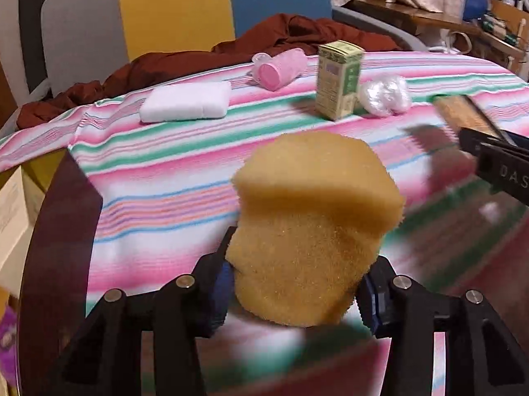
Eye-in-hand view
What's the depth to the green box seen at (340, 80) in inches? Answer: 8.3
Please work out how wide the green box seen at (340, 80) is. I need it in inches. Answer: 1.6
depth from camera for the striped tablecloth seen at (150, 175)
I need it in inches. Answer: 7.2
